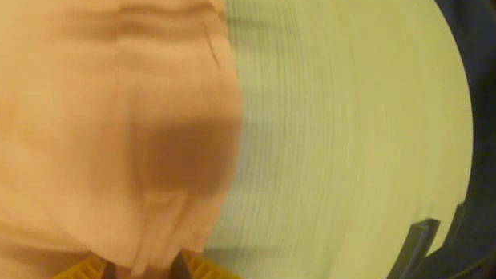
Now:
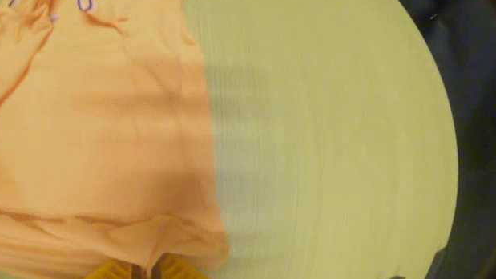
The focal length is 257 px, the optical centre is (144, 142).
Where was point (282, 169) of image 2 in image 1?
[306, 31]
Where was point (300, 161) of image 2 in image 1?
[325, 29]
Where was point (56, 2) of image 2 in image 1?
out of view
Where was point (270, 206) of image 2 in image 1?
[299, 69]
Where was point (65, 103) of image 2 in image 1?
out of view
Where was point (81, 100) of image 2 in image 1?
out of view
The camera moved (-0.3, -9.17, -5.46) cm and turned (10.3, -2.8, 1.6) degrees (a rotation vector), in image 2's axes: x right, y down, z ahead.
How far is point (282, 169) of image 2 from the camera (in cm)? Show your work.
Match in image 1: (306, 31)
Lens distortion: too large to triangulate
Depth ≈ 19.9 cm
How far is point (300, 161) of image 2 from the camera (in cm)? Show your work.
Match in image 1: (325, 29)
Lens distortion: too large to triangulate
Depth ≈ 19.9 cm
